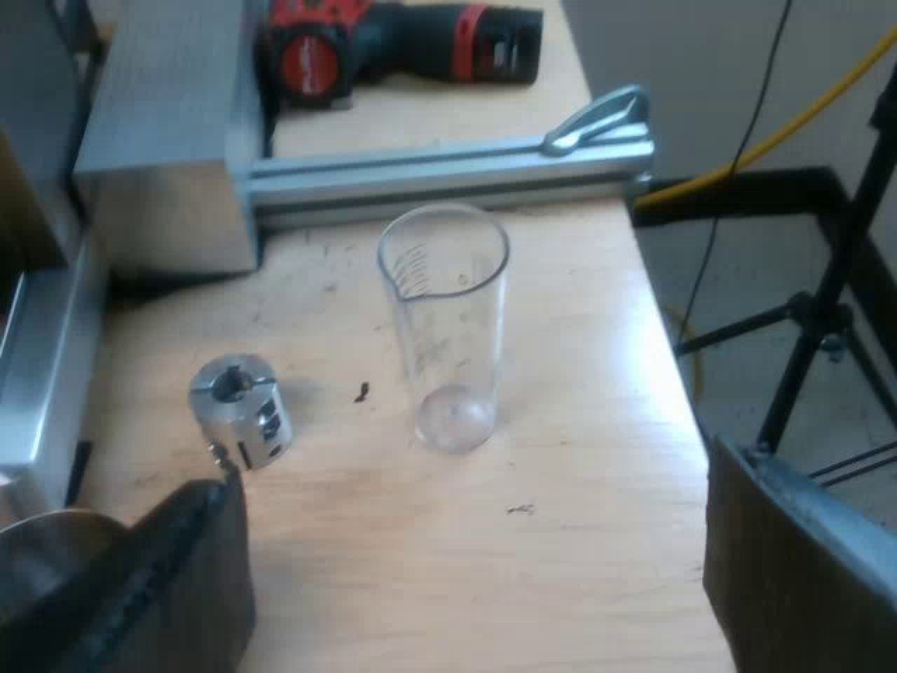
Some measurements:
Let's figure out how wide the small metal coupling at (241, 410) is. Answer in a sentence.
The width of the small metal coupling at (241, 410) is 38 millimeters.
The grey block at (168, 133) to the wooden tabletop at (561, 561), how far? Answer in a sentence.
The grey block at (168, 133) and the wooden tabletop at (561, 561) are 301 millimeters apart.
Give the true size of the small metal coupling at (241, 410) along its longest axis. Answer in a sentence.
The estimate for the length of the small metal coupling at (241, 410) is 57 millimeters.
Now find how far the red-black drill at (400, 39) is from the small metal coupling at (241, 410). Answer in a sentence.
The real-world distance between the small metal coupling at (241, 410) and the red-black drill at (400, 39) is approximately 342 millimeters.
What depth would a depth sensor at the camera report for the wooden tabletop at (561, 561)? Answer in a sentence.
The distance from the camera to the wooden tabletop at (561, 561) comes out to 382 millimeters.
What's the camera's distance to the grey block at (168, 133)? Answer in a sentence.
The distance from the camera to the grey block at (168, 133) comes out to 461 millimeters.
